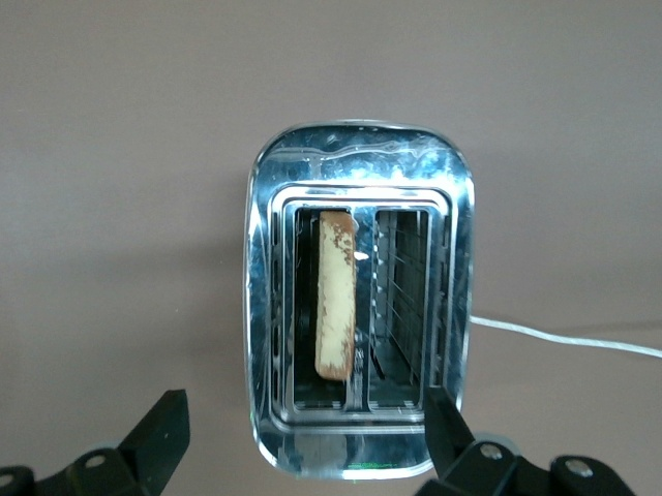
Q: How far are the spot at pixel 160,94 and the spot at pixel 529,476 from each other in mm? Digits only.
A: 440
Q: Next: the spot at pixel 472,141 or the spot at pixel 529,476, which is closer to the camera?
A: spot at pixel 529,476
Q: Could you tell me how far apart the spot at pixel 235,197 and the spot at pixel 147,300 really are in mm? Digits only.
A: 148
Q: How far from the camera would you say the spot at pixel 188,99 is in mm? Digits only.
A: 411
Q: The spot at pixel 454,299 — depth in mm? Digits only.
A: 270
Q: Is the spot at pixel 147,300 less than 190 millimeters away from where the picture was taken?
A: Nope
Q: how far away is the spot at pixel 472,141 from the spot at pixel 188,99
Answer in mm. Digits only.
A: 302
